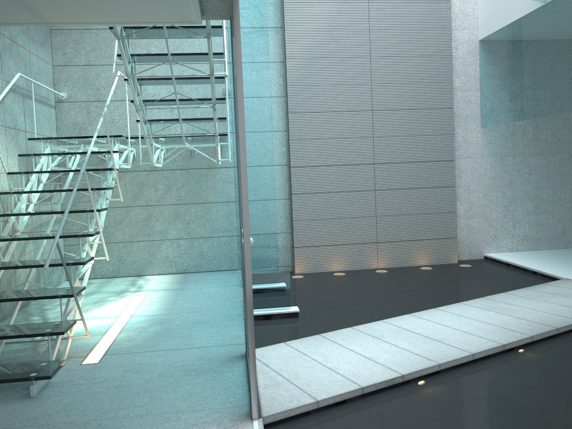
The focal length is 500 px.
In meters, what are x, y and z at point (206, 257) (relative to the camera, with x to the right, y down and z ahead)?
(-0.93, 0.50, 5.87)

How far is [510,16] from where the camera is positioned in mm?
5366

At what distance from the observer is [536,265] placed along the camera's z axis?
543cm

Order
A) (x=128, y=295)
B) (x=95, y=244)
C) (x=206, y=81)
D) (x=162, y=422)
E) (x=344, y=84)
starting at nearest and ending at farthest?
1. (x=162, y=422)
2. (x=95, y=244)
3. (x=206, y=81)
4. (x=128, y=295)
5. (x=344, y=84)

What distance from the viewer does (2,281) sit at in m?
4.14

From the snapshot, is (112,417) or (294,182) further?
(294,182)

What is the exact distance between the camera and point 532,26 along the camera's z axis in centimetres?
502

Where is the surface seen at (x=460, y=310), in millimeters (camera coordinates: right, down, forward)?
(1335, 734, 3851)

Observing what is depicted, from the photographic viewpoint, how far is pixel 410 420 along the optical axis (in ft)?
7.65

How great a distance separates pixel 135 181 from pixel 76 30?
1793 millimetres

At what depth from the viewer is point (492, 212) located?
626 cm

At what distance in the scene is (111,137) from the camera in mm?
4584

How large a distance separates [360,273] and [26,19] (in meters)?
4.13

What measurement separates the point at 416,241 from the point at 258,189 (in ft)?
8.89

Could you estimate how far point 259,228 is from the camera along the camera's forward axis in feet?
13.2

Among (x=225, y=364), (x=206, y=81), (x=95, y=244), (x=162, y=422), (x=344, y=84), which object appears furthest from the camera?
(x=344, y=84)

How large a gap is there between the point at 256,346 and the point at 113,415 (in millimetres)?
1204

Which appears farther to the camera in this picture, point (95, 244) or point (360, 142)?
point (360, 142)

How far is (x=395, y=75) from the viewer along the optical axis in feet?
19.0

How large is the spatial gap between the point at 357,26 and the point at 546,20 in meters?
1.96

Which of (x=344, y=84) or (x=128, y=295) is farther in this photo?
(x=344, y=84)

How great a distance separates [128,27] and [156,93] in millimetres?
2043

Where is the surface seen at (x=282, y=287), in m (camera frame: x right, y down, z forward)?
(-0.03, 0.60, 4.08)
